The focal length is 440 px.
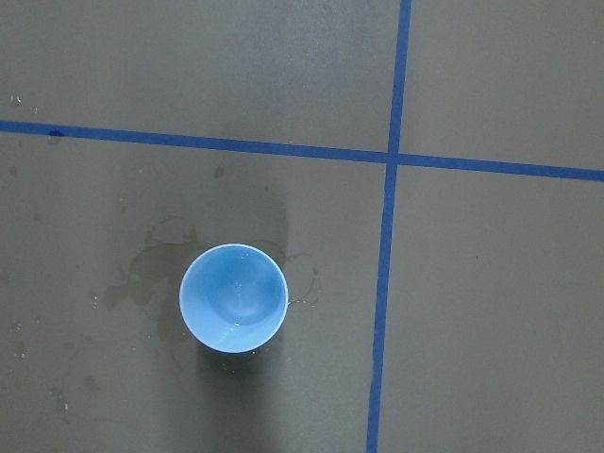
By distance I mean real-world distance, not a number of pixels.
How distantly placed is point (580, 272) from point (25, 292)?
0.505m

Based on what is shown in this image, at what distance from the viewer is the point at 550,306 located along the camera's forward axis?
0.397 m

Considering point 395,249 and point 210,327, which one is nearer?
point 210,327

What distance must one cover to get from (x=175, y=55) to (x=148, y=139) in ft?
0.263

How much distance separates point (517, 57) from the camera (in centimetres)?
39.9

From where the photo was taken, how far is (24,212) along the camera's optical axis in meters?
0.392

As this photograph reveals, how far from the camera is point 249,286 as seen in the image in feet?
1.270

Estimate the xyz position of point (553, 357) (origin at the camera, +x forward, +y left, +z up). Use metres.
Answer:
(0.396, -0.229, -0.121)

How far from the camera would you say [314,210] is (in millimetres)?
395

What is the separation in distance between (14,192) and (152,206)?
125mm

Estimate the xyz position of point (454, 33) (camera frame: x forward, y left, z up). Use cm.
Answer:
(39.8, -13.9, 17.6)

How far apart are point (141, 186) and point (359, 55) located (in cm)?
23.1

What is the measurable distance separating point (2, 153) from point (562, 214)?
513 mm

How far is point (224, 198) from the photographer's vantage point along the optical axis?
1.294ft

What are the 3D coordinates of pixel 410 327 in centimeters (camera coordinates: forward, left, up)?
(39.5, -9.8, -9.3)

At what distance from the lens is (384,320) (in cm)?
39.4

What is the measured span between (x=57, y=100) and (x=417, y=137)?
0.329 metres

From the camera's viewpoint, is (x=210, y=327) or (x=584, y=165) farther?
(x=584, y=165)

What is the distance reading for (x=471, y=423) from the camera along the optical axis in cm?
39.4

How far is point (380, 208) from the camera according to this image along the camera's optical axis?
1.298ft

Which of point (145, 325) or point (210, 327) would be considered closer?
point (210, 327)
